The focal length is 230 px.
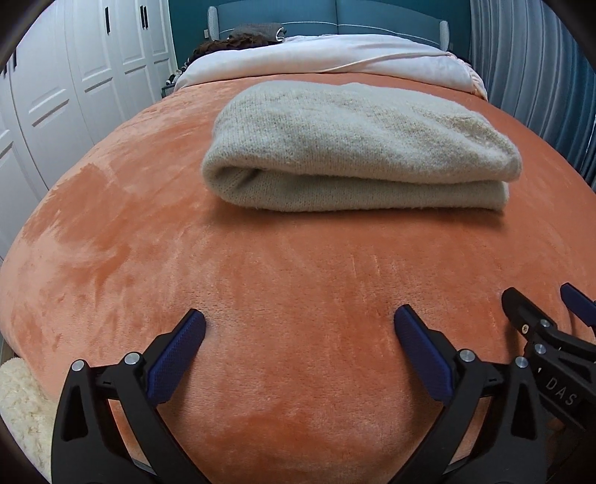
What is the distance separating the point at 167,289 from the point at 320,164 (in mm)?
119

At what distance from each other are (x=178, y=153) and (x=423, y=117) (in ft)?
0.898

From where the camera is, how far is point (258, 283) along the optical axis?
0.405 feet

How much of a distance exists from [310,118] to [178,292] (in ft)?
0.430

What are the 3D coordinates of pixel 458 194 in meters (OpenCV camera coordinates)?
(0.124, -0.038, 0.142)

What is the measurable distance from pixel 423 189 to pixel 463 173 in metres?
0.035

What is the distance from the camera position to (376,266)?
128 millimetres

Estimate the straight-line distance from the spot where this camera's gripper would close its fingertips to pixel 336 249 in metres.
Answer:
0.040

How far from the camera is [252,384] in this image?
0.088m

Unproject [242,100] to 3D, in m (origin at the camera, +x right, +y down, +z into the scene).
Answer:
(-0.038, -0.098, 0.132)

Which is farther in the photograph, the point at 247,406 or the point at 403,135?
the point at 403,135

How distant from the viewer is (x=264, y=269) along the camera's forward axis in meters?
0.130

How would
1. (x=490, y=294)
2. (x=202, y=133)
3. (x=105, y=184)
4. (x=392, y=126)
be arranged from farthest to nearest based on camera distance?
(x=202, y=133) → (x=105, y=184) → (x=392, y=126) → (x=490, y=294)

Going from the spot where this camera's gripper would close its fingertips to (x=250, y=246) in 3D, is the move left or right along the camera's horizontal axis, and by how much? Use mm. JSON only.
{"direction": "left", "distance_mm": 29}

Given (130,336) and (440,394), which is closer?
(440,394)

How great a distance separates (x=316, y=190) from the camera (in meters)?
0.150

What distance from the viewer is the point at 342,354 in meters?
0.097

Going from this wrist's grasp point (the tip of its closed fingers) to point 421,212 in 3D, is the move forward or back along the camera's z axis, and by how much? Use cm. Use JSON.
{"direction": "forward", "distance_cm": 2.6}

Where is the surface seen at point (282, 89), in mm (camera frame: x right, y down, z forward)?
(-11, -113, 140)

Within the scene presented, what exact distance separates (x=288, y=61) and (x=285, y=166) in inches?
35.87

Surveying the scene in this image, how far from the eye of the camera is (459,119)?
0.127 meters

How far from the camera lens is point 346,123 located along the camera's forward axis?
128 millimetres

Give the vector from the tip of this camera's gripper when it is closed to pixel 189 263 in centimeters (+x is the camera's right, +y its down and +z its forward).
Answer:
(-6.8, -2.2, 0.3)

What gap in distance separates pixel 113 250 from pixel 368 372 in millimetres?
198

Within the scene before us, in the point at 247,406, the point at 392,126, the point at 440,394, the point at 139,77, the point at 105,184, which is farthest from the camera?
the point at 139,77

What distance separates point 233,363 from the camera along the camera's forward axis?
9.4 cm
